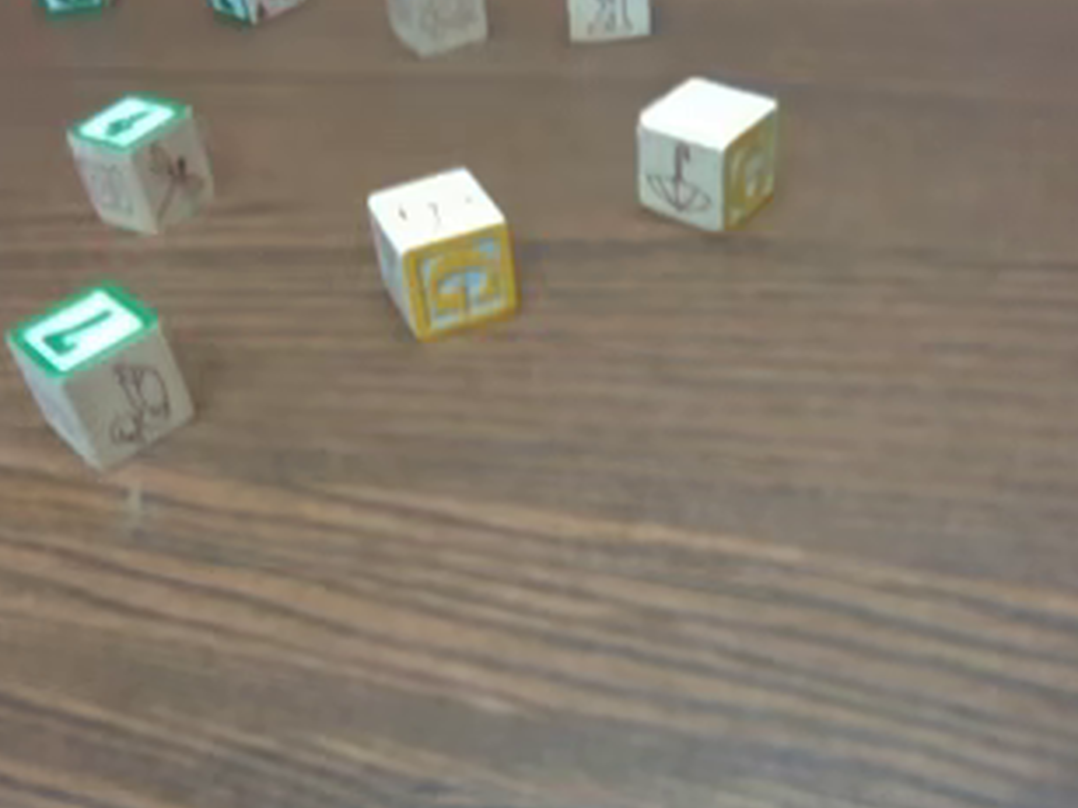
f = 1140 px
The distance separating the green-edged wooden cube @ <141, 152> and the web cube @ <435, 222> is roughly eleven centimetres.
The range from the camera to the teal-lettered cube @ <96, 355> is twenty-seven centimetres.
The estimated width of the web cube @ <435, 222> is three centimetres.
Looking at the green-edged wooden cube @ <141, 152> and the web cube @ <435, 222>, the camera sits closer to the web cube.
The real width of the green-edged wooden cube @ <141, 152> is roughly four centimetres.
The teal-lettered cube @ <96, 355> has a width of three centimetres.
